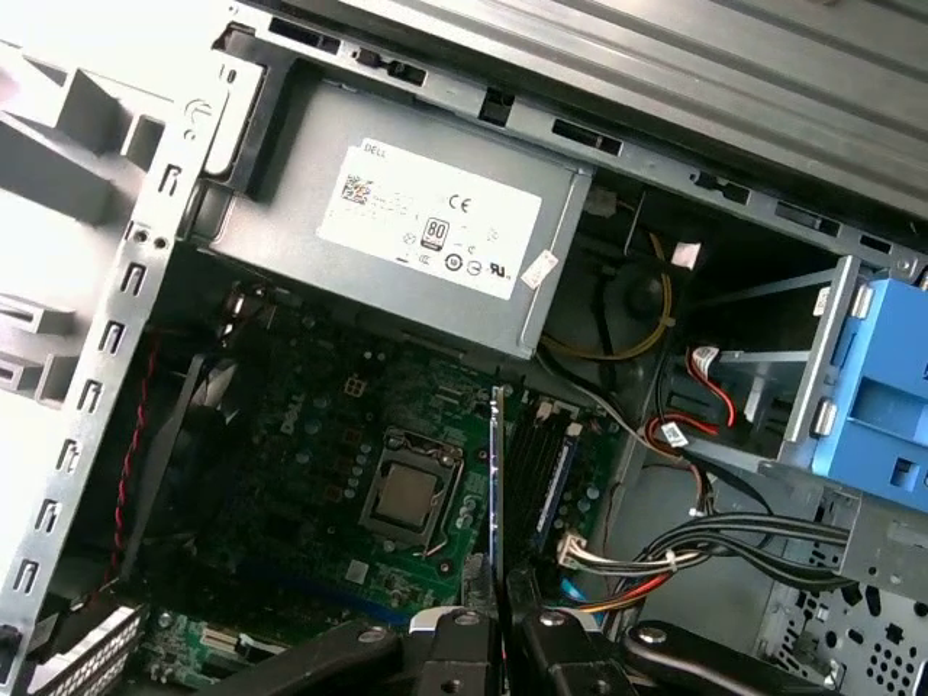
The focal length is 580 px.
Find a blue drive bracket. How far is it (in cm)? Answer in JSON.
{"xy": [875, 448], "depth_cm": 21.7}
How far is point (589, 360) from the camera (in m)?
0.344
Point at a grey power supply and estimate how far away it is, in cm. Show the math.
Pixel: (408, 210)
Opposite edges: (269, 160), (562, 264)
Size in the image = sqrt((562 - 269)^2 + (264 - 160)^2) = 311 px
Actual size: about 12.0 cm
Distance from the camera = focal length * actual size / size in the image = 580 * 12.0 / 311 = 22.4 cm
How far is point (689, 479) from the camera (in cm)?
38.4
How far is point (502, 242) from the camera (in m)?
0.224
